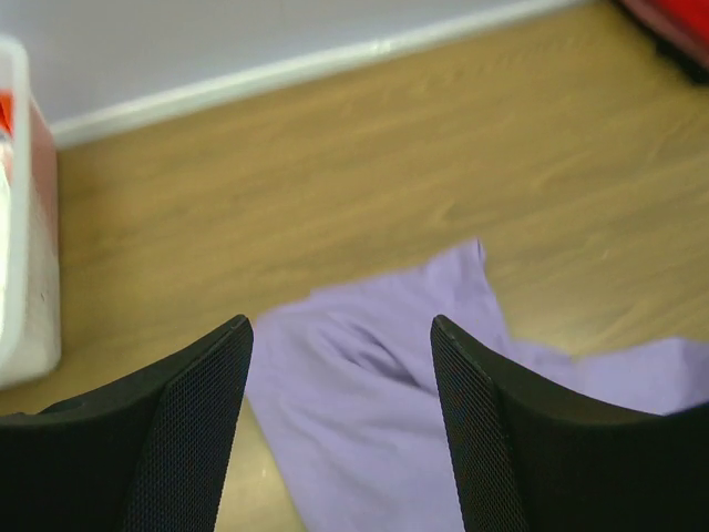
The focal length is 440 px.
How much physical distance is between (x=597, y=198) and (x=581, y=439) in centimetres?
44.7

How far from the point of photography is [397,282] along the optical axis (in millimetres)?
395

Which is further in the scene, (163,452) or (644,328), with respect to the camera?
(644,328)

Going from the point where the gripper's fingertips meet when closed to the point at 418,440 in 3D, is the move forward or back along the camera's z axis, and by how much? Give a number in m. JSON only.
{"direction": "forward", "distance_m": 0.190}

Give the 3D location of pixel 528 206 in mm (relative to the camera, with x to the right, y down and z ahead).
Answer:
(171, -64, 432)

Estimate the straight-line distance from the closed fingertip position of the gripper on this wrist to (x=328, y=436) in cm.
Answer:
23.0

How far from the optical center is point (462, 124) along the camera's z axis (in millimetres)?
480

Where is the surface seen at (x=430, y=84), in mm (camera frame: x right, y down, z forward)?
(86, -219, 507)

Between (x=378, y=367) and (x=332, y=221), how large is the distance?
152 millimetres

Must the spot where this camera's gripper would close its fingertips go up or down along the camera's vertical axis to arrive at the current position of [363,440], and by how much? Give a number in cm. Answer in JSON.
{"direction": "down", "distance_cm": 11.6}

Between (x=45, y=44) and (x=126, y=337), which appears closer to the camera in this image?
(x=126, y=337)

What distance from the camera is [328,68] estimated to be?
1.723 feet

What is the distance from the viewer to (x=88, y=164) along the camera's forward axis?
477 mm

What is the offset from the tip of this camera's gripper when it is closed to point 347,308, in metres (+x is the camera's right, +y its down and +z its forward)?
(-0.003, 0.015, 0.244)

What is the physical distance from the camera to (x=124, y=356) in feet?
1.26

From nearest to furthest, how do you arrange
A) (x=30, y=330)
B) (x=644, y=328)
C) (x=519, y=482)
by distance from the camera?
1. (x=519, y=482)
2. (x=30, y=330)
3. (x=644, y=328)

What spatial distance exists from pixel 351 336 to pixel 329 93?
29.5 centimetres

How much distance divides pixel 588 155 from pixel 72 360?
1.781 ft

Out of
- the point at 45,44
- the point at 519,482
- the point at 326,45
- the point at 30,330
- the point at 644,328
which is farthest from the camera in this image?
the point at 326,45

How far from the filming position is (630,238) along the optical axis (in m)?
0.41

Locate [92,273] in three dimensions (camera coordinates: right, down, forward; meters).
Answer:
(-0.258, 0.002, 0.419)

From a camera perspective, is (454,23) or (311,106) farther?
(454,23)

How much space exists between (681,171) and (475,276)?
0.26 metres

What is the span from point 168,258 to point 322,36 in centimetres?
31.9

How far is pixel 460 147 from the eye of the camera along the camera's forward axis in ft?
1.53

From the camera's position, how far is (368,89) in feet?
1.66

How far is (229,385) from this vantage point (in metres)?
0.12
